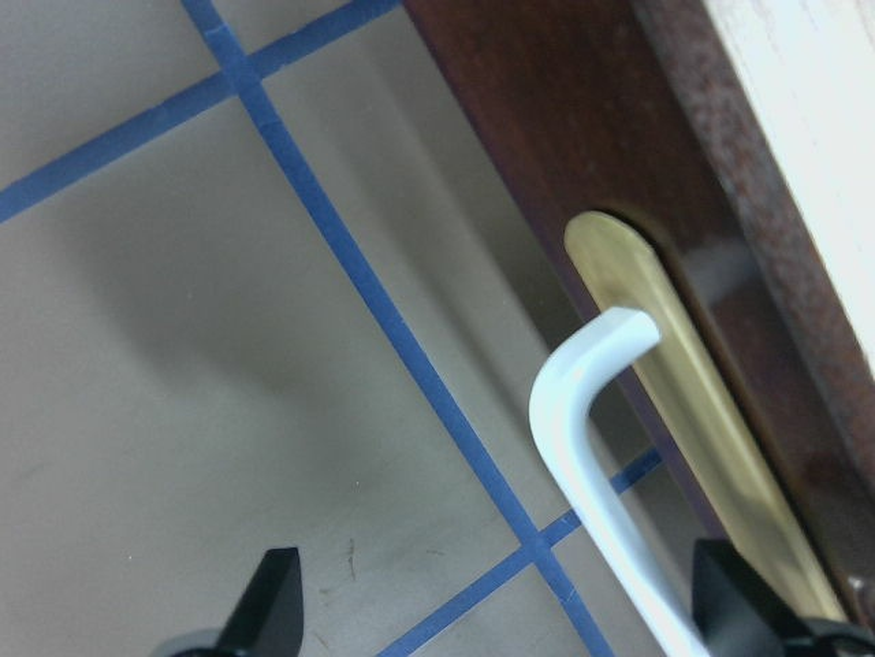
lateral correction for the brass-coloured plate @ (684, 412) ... right
